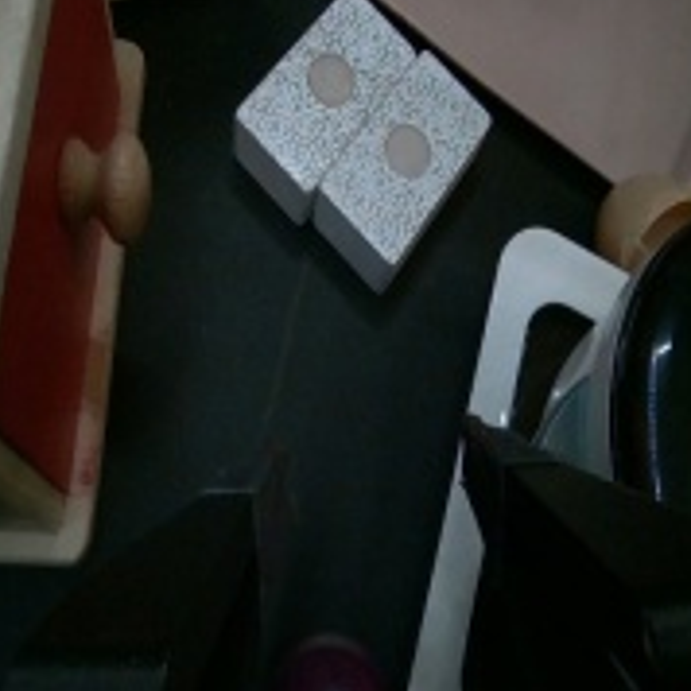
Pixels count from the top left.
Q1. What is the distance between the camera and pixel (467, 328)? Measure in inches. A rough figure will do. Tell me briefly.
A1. Looking through the camera, pixel (467, 328) is about 9 in away.

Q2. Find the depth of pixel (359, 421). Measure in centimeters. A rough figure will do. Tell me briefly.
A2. Pixel (359, 421) sits 22 cm from the camera.

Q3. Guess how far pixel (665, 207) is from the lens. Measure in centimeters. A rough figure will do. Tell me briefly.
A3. Along the camera's viewing axis, pixel (665, 207) is 22 cm out.

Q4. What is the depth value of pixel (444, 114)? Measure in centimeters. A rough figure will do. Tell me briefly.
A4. Pixel (444, 114) appears at a camera distance of 23 cm.

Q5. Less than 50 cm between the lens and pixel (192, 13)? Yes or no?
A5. yes

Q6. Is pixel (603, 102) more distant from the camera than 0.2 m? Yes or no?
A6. yes

